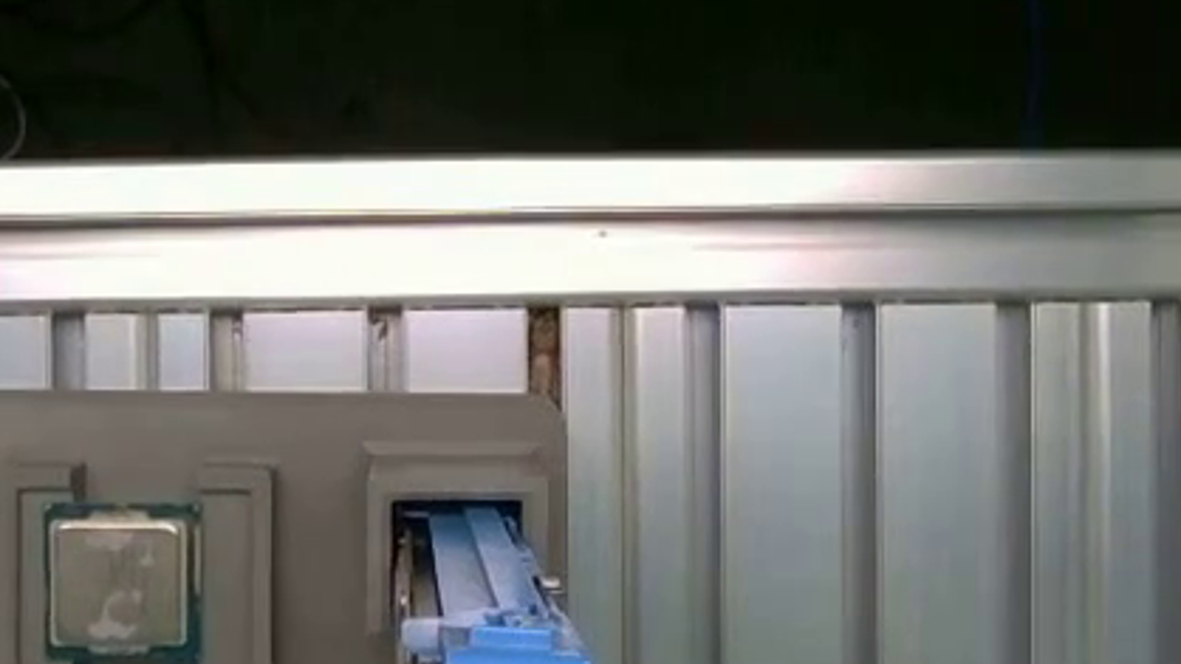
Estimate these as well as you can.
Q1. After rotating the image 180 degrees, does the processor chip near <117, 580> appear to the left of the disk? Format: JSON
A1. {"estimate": "no"}

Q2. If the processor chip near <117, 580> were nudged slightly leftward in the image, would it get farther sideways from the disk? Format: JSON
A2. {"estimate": "yes"}

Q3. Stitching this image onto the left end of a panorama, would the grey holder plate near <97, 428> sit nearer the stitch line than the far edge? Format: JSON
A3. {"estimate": "no"}

